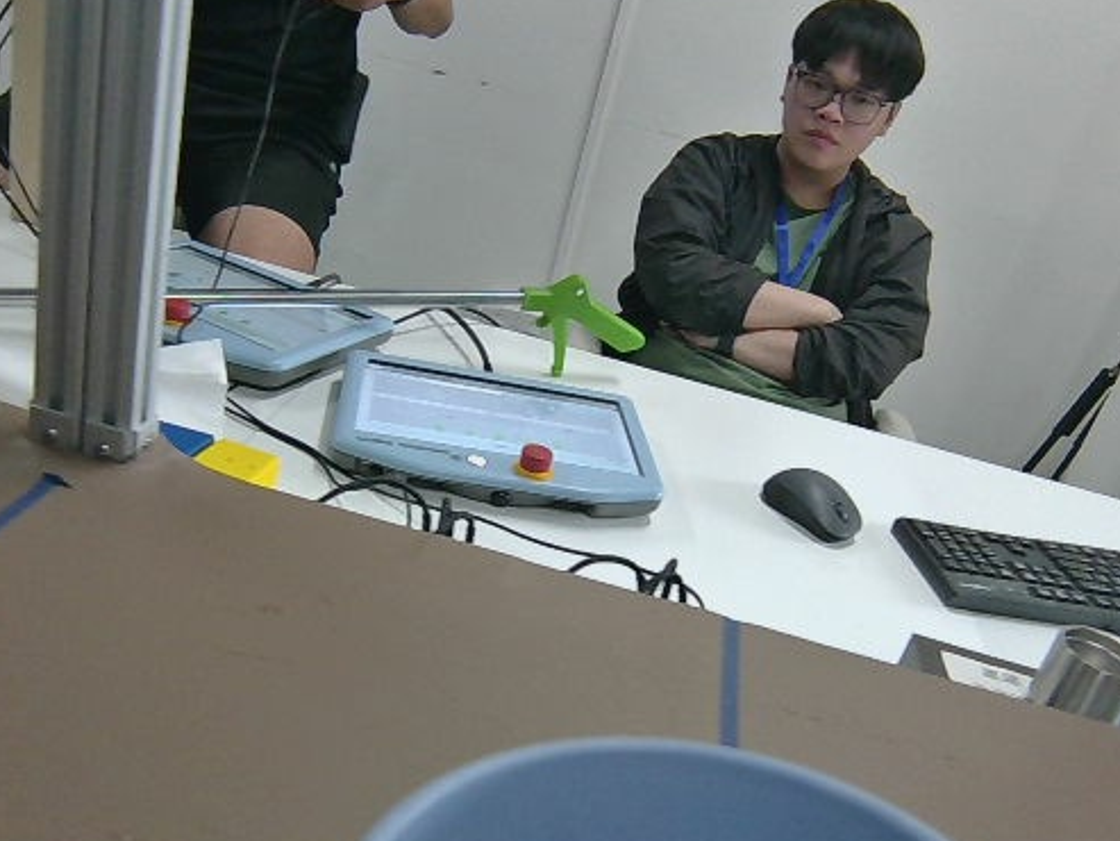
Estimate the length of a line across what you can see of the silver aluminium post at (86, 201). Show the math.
Actual size ≈ 6.6 cm
Edges: (41, 200), (170, 205)
Size in the image = √((170 - 41)² + (205 - 200)²) = 129 px
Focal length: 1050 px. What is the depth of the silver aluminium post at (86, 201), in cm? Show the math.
Depth = focal length × actual size / size in the image = 1050 × 6.6 / 129 = 53.7 cm
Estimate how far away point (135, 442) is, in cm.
61.9
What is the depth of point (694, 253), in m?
1.572
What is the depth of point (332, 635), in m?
0.536
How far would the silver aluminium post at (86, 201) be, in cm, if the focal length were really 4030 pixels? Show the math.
Depth = focal length × actual size / size in the image = 4030 × 6.6 / 129 = 206.2 cm
